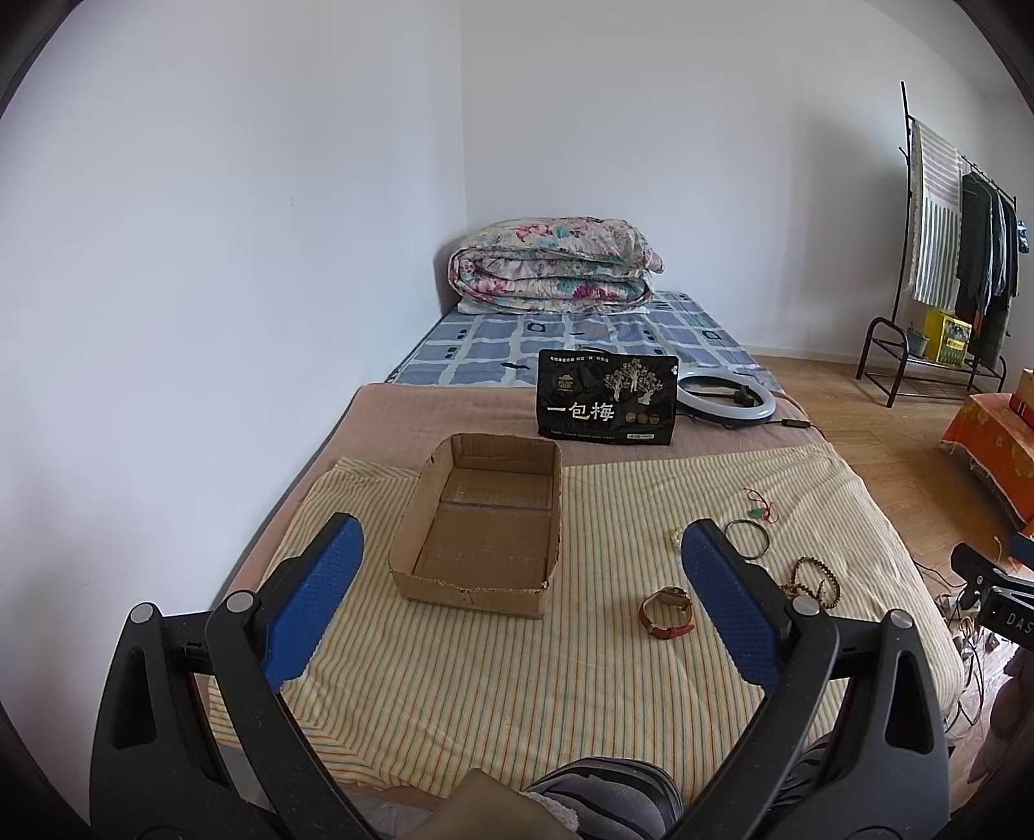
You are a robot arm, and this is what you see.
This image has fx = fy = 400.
Prompt: What's the depth of the red-strap watch in this frame?
Options: 57.9 cm | 38.0 cm
Response: 38.0 cm

Prompt: In this image, which is closer: the black snack bag or the striped blanket located at (414, 695)?
Options: the striped blanket | the black snack bag
Response: the striped blanket

Prompt: So how far away from us is the cardboard box located at (479, 532) in this picture?
Options: 48.9 cm | 24.3 cm | 98.3 cm
Response: 48.9 cm

Prompt: Width of the black snack bag please.
Options: 8.2 cm | 14.8 cm
Response: 14.8 cm

Prompt: what is distance between the striped blanket located at (414, 695) and the black snack bag located at (594, 395)
Options: 100.8 cm | 51.2 cm
Response: 51.2 cm

Prompt: What size is the black snack bag along its longest edge?
Options: 12.2 cm | 23.2 cm
Response: 23.2 cm

